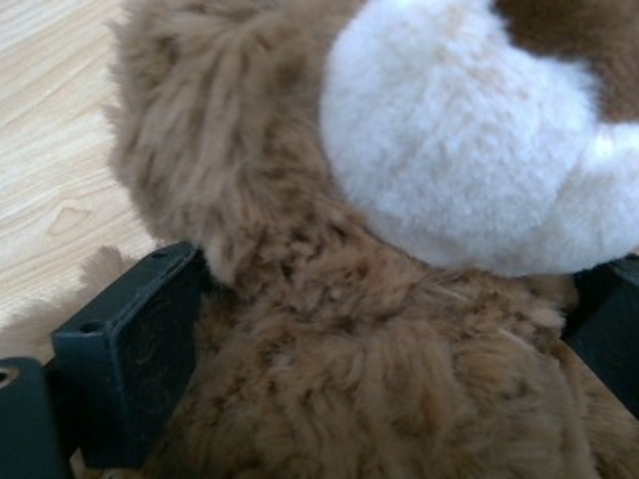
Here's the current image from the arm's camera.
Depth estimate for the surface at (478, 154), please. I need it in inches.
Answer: It's about 2.4 in away.
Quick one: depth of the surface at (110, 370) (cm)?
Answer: It's roughly 6.5 cm from the lens.
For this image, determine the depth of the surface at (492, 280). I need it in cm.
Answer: About 7.8 cm from the camera.
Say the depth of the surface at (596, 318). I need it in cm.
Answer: Somewhere near 8.0 cm.
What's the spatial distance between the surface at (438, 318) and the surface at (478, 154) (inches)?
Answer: roughly 1.3 in
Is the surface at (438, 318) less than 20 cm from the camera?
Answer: Yes
